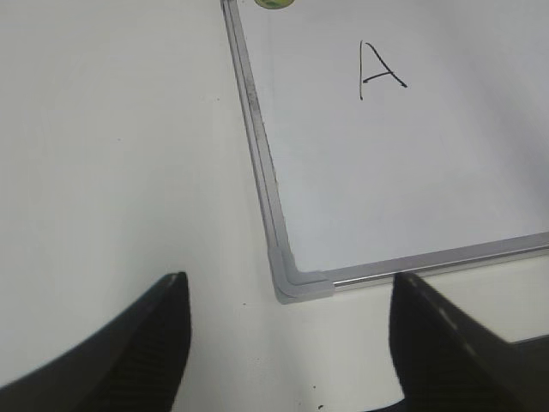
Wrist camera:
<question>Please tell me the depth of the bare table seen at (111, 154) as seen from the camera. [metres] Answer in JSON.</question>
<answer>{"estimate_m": 0.474}</answer>
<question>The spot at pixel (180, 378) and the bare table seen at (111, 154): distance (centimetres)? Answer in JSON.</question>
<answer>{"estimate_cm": 40.5}</answer>
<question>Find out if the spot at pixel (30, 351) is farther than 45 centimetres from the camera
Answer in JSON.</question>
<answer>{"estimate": false}</answer>
